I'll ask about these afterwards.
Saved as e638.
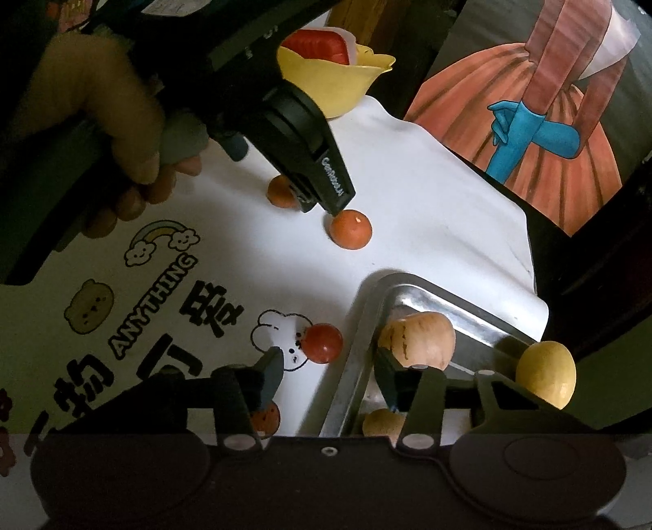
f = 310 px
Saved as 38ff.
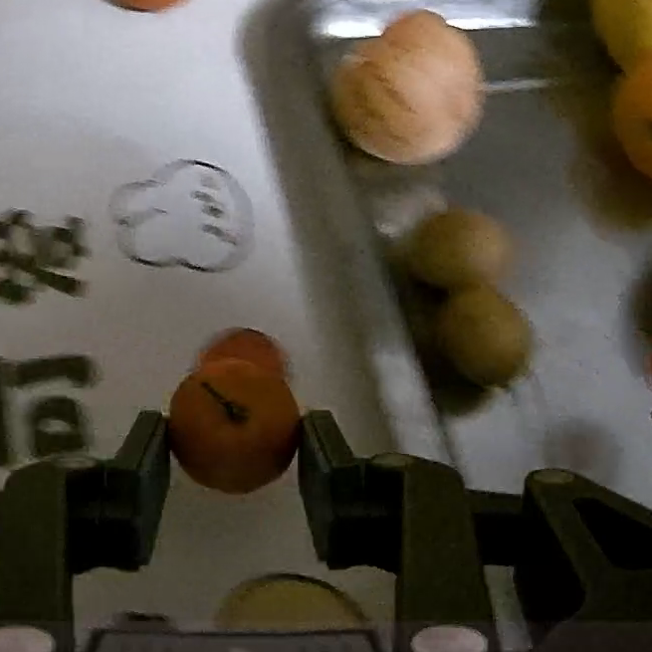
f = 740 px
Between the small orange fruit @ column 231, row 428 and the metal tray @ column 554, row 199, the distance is 16.2 cm.
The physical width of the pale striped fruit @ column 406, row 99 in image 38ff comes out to 4.8 cm.
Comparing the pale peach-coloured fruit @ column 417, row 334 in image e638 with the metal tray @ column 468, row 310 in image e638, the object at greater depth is the metal tray.
